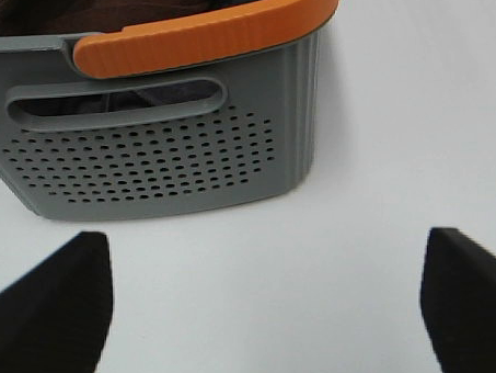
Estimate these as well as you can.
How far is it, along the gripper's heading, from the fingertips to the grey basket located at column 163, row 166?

22.4 centimeters.

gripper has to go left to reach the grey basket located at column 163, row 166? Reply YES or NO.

YES.

